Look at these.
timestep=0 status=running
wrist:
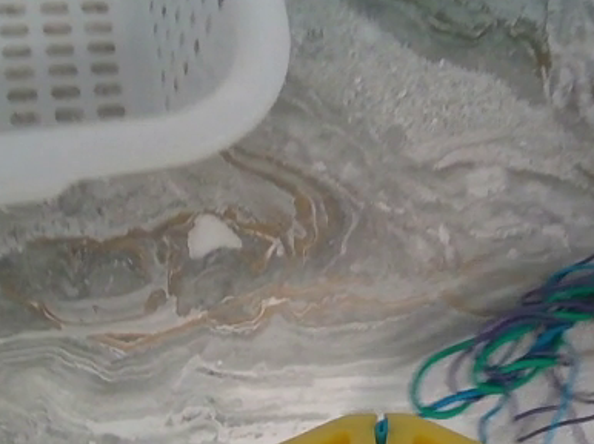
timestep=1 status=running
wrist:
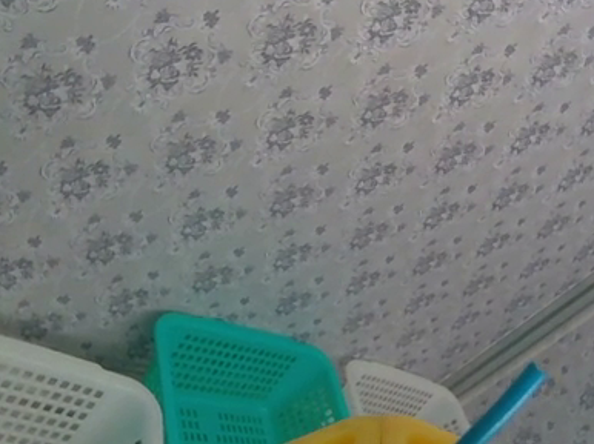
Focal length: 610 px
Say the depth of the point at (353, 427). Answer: approximately 8.4 cm
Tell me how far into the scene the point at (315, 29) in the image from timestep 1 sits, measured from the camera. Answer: approximately 46.8 cm
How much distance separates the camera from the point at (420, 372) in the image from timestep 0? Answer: approximately 25.7 cm
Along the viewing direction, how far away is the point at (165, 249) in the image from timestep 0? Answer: approximately 25.3 cm
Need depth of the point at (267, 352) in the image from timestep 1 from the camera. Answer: approximately 74.7 cm
